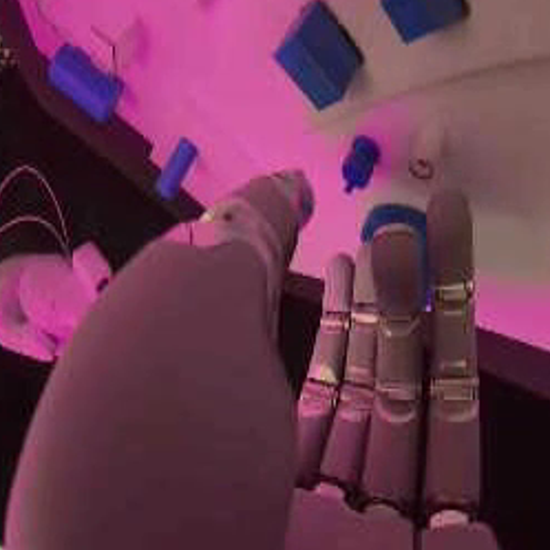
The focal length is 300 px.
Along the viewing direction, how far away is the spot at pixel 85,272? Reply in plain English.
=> The depth of the spot at pixel 85,272 is 30.6 cm.
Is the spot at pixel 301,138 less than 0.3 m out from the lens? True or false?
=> True
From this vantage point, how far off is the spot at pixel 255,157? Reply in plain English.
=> The distance between the lens and the spot at pixel 255,157 is 20.7 cm.
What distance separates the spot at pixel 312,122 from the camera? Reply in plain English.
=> From where the picture was taken, the spot at pixel 312,122 is about 14.6 cm away.
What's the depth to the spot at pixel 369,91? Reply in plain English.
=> The z-distance from the camera to the spot at pixel 369,91 is 10.2 cm.
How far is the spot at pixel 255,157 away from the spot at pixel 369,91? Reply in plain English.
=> Between the spot at pixel 255,157 and the spot at pixel 369,91, the distance is 11.7 cm.
